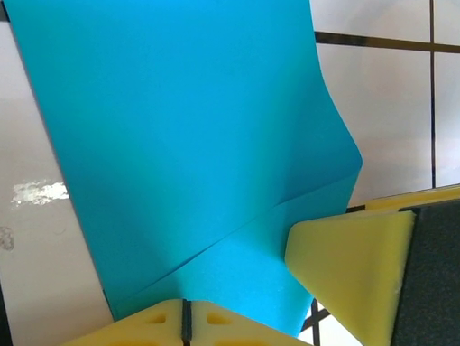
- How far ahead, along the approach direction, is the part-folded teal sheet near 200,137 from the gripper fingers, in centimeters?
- 2.4 centimeters
